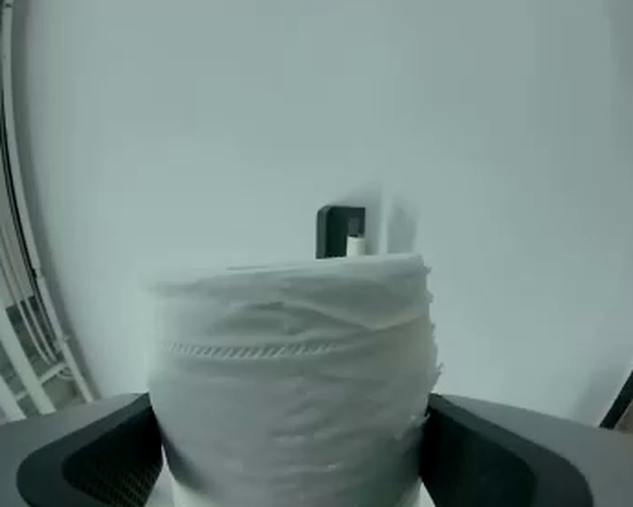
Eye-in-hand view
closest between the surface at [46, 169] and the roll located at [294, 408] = The roll located at [294, 408]
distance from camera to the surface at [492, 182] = 21in
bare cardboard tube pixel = Not in the image
